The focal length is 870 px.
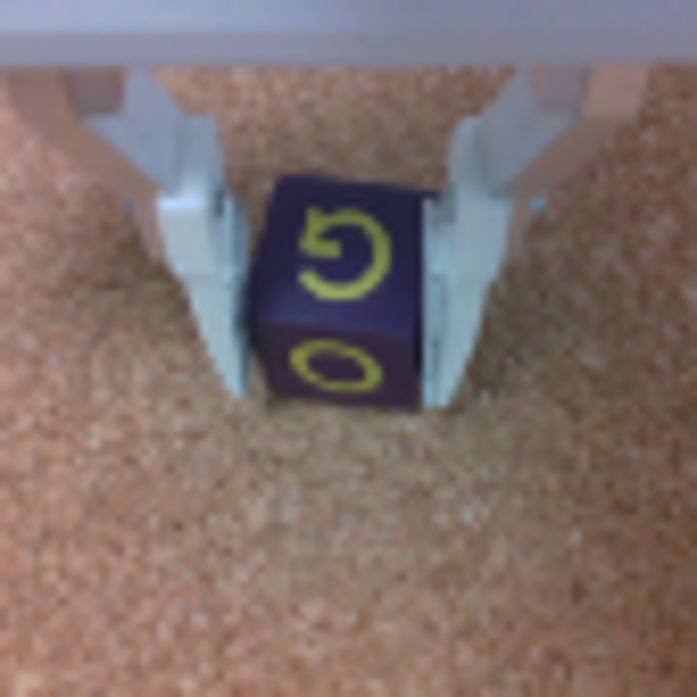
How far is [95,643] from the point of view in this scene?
6.91 inches

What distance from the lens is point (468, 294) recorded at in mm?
164

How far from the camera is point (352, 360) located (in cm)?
18.4

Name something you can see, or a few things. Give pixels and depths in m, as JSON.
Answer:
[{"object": "purple cube", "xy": [344, 302], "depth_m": 0.174}]

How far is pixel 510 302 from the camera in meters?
0.206

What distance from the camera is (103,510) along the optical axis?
0.618 ft

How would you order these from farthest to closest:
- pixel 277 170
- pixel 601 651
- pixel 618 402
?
pixel 277 170, pixel 618 402, pixel 601 651

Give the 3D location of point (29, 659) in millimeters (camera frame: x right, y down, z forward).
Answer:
(-65, 62, 175)

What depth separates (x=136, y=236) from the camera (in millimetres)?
221

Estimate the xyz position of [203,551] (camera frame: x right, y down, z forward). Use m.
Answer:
(-0.032, 0.042, 0.183)

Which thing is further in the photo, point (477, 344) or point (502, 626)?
point (477, 344)

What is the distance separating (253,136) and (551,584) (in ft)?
0.440

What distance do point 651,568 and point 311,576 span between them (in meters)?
0.068

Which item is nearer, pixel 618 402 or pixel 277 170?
pixel 618 402

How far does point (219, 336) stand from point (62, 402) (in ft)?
0.160

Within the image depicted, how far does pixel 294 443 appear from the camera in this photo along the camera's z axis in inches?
7.58

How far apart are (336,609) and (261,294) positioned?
0.065m

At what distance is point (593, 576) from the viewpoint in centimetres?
17.6
